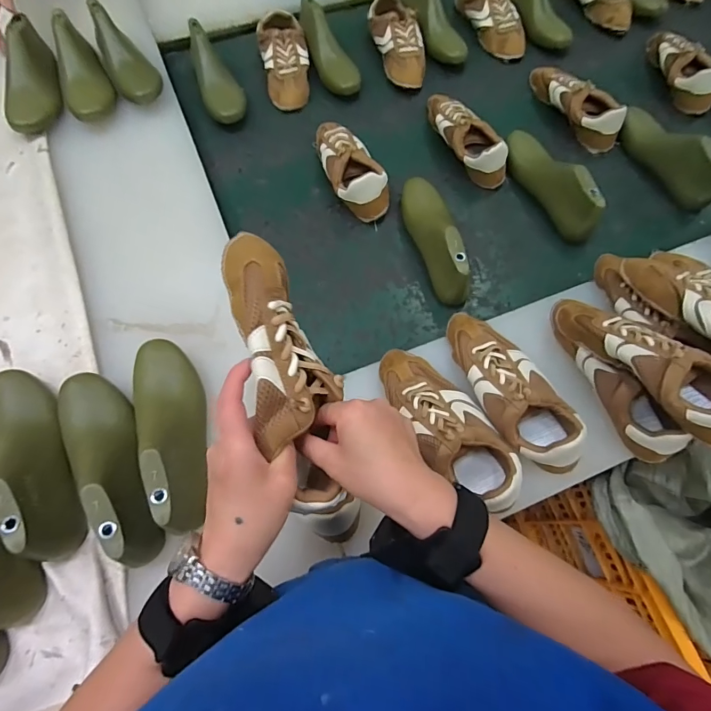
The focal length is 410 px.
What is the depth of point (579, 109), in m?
0.775
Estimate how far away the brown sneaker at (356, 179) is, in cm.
73.1
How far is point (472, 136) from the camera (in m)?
0.727
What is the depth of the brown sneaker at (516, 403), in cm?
52.5
